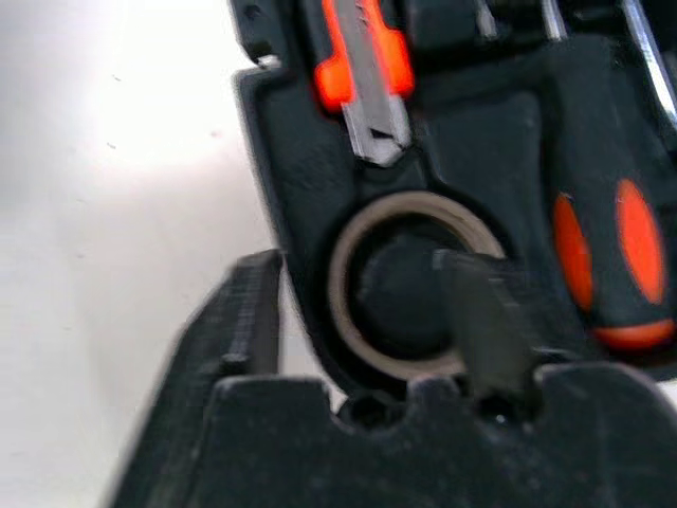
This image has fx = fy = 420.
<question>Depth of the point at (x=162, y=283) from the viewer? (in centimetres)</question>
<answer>13.0 centimetres</answer>
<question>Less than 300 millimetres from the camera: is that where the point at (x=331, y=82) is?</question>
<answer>Yes</answer>
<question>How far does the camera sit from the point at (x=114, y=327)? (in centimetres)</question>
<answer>12.9 centimetres</answer>
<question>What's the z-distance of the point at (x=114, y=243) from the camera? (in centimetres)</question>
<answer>13.2 centimetres</answer>
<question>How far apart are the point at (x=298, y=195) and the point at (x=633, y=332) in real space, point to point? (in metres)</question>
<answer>0.094 metres</answer>
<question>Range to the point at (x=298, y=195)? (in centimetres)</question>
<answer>12.7 centimetres</answer>
